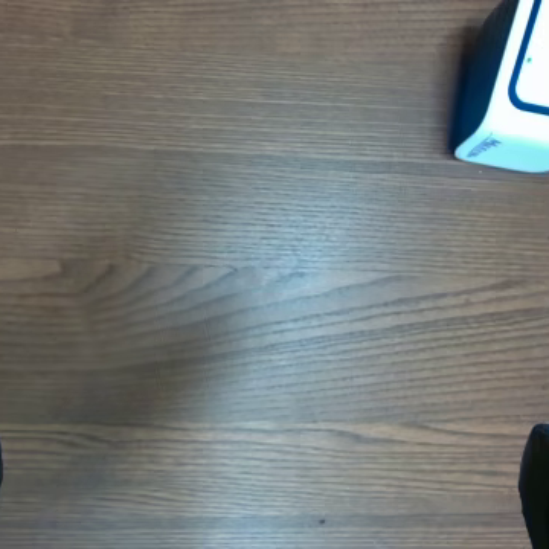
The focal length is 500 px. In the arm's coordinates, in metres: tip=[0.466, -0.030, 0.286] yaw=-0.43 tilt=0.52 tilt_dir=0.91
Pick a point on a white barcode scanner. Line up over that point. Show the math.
White barcode scanner: pixel (548, 60)
Spot straight below the gripper: (204, 337)
Error right in the picture ≈ 0.232 m
Error up in the picture ≈ 0.197 m
Picture right, in the arm's axes = (cos(yaw), sin(yaw)) = (cos(-0.43), sin(-0.43)) = (0.909, -0.417)
Picture up, in the arm's axes = (-sin(yaw), cos(yaw)) = (0.417, 0.909)
Move = error right × picture right + error up × picture up = 0.232 × (0.909, -0.417) + 0.197 × (0.417, 0.909) = (0.293, 0.082) m
New position = tip + move = (0.466, -0.030) + (0.293, 0.082) = (0.759, 0.052) m
Length of the move = √(0.293² + 0.082²) = 0.304 m
Already lined up (within 0.02 m)? 0.304 ≥ 0.02, so no
